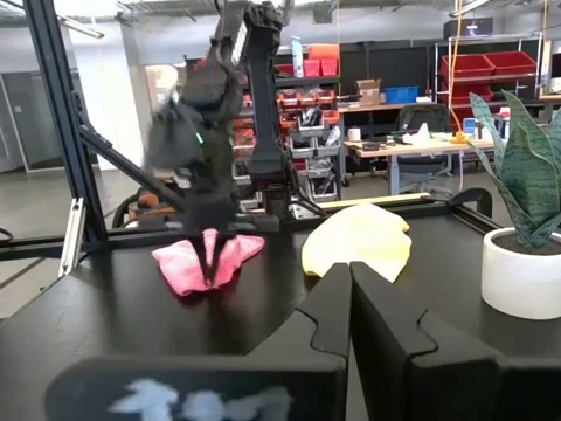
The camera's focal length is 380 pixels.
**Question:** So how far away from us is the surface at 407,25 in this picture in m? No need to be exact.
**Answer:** 4.1 m

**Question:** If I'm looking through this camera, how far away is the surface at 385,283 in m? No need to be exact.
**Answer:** 0.1 m

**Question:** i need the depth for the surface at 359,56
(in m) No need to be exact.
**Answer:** 3.8 m

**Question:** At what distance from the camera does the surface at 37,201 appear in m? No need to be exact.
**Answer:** 3.6 m

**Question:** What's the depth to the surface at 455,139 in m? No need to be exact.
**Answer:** 2.1 m

